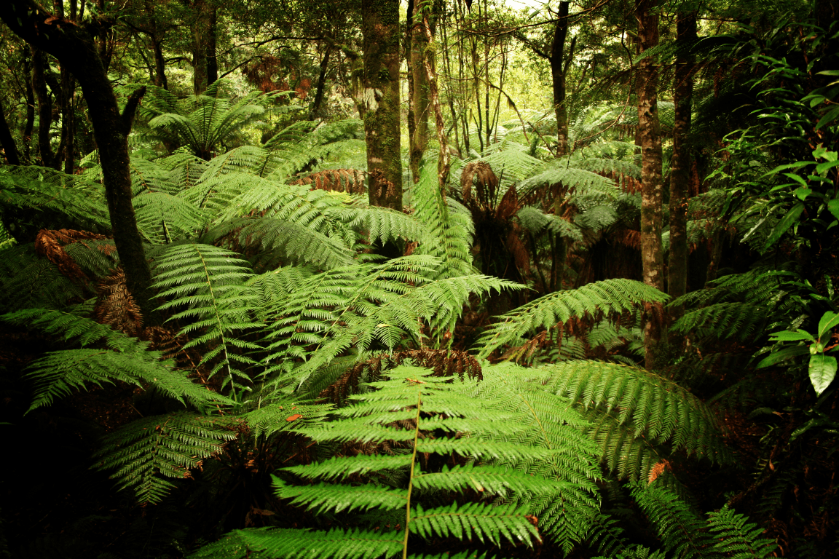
lens-to-green fern frond at (101, 362) distance = 8 ft
farther one between the fern at (556, 439) and the fern stem at (219, 326) = The fern stem
viewer distance to pixel (219, 295) = 11 ft
pixel (132, 254) camera distance = 11 ft
pixel (65, 445) depth estimate = 9 ft
depth of pixel (20, 292) = 11 ft
